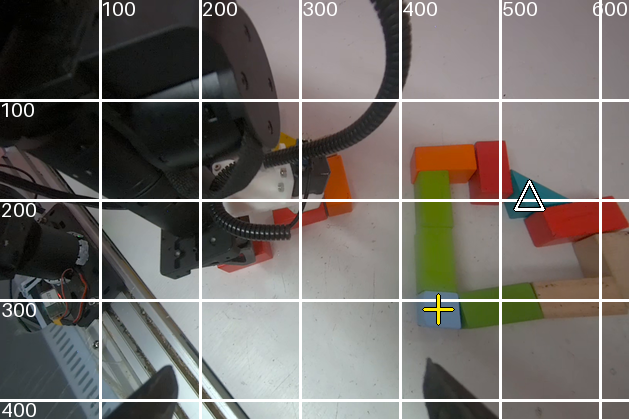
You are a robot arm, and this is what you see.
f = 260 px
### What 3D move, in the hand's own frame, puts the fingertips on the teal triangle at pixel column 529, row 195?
22.3 centimetres right, 0.2 centimetres up and 18.5 centimetres forward

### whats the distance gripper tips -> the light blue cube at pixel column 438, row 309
19.7 centimetres

